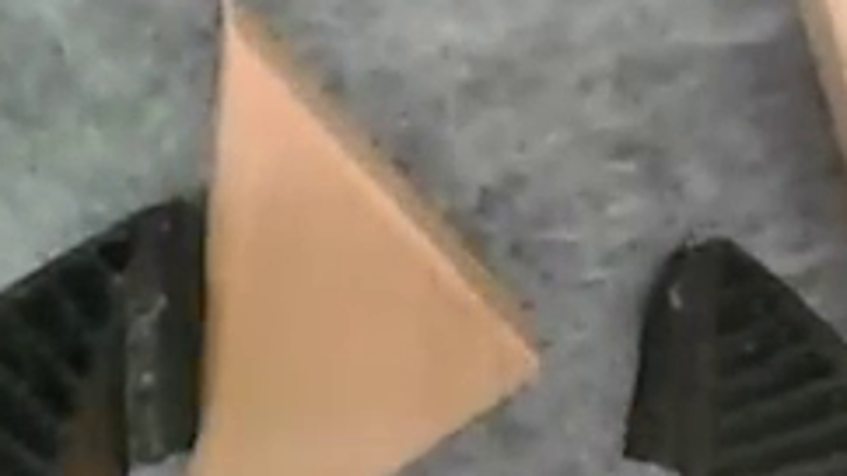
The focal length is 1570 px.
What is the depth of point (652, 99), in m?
0.11
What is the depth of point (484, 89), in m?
0.11
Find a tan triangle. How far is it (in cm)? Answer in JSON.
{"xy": [316, 334], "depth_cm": 11.2}
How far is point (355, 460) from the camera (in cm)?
11.5
